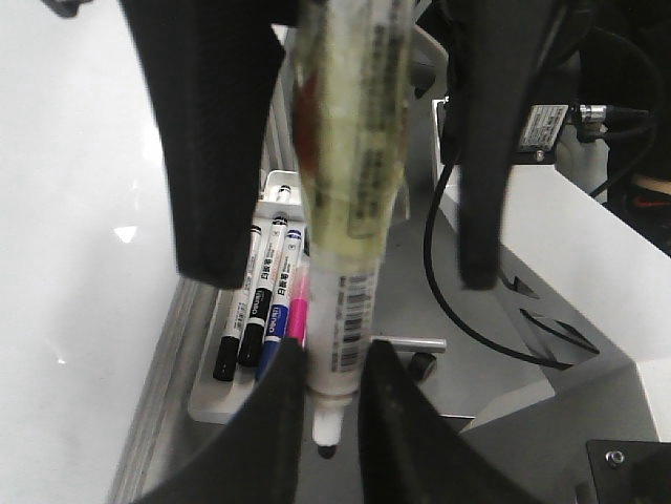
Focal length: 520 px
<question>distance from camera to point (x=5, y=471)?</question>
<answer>17.8 centimeters</answer>
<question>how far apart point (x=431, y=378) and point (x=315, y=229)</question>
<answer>112.0 centimeters</answer>
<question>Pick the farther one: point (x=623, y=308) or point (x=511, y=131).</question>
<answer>point (x=623, y=308)</answer>
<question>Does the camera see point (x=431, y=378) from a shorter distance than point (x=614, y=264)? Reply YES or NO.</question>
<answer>NO</answer>
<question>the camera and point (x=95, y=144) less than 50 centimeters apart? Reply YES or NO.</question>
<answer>YES</answer>
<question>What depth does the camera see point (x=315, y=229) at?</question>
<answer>10.3 centimeters</answer>
